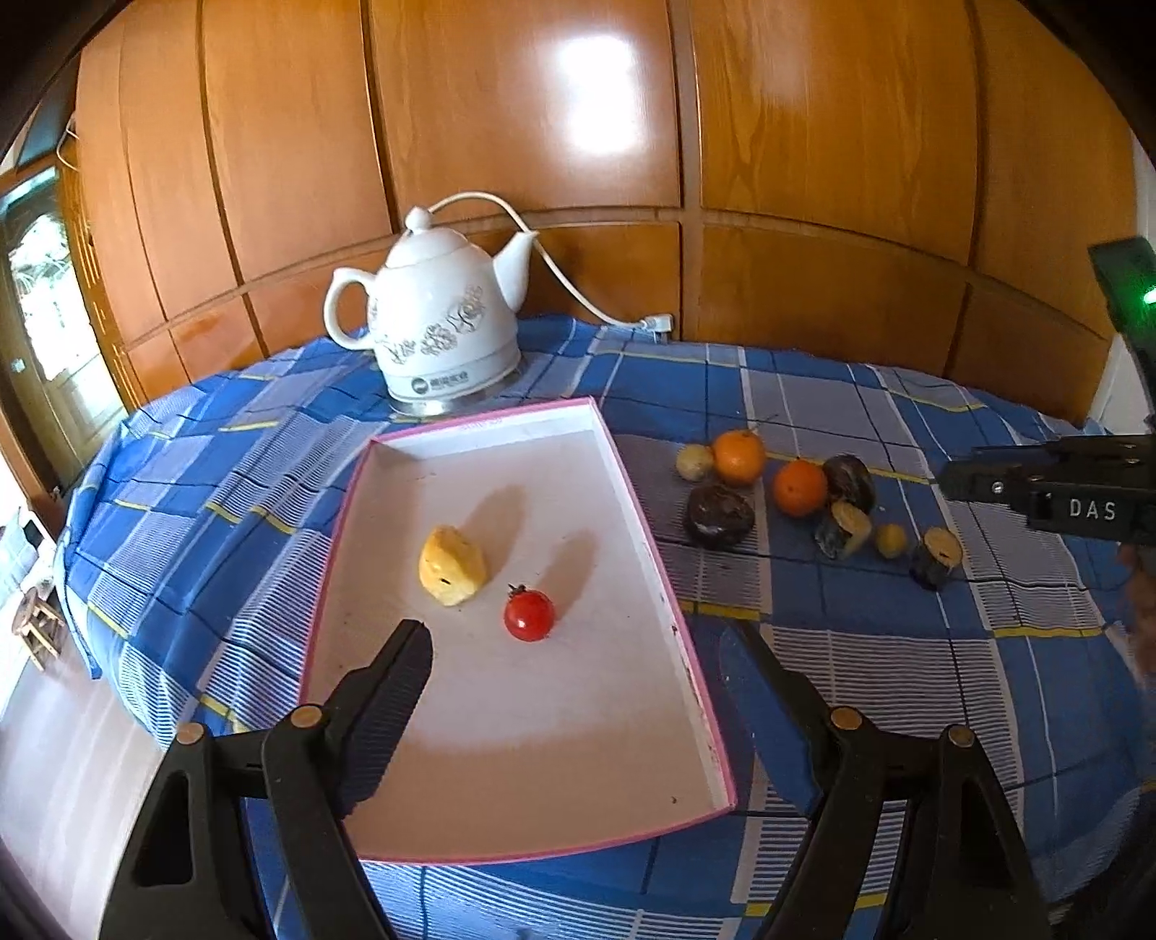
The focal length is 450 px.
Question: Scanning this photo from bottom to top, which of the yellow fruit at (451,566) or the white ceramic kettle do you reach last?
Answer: the white ceramic kettle

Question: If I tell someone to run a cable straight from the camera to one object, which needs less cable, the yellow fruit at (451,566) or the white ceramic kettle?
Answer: the yellow fruit

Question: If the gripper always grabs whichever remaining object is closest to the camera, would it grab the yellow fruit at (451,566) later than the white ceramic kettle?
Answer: no

